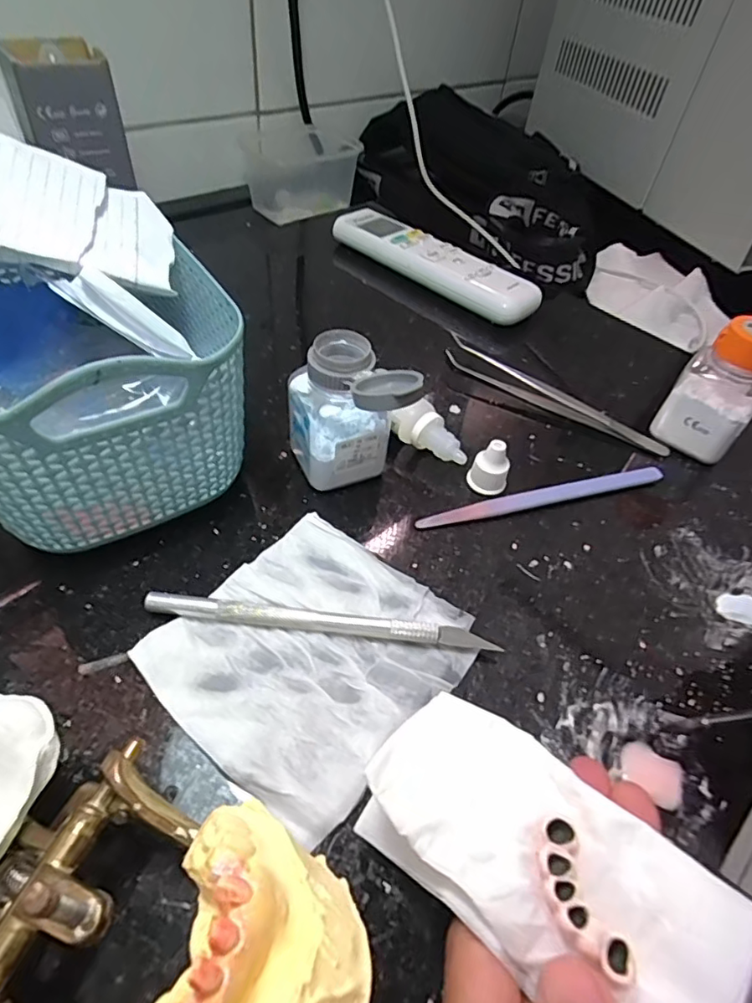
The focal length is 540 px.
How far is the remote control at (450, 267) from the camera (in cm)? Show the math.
Edge pixels: (334, 220), (533, 312)
Real span parallel to the image plane: about 17.0 cm
Span in the image = sqrt((533 - 334)^2 + (312 - 220)^2) = 219 px
Depth = focal length * real span / span in the image = 540 * 17.0 / 219 = 41.9 cm
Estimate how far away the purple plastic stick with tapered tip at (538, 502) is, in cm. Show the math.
Edge pixels: (414, 526), (662, 472)
Real span parallel to the image plane: about 13.0 cm
Span in the image = sqrt((662 - 414)^2 + (526 - 472)^2) = 254 px
Depth = focal length * real span / span in the image = 540 * 13.0 / 254 = 27.6 cm
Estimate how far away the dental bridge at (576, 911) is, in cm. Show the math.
Edge pixels: (548, 819), (627, 988)
Real span parallel to the image plane: about 4.8 cm
Span in the image = sqrt((627 - 548)^2 + (988 - 819)^2) = 187 px
Depth = focal length * real span / span in the image = 540 * 4.8 / 187 = 13.9 cm
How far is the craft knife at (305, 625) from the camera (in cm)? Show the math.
Edge pixels: (144, 601), (491, 642)
Real span parallel to the image plane: about 14.0 cm
Span in the image = sqrt((491 - 144)^2 + (642 - 601)^2) = 349 px
Depth = focal length * real span / span in the image = 540 * 14.0 / 349 = 21.7 cm
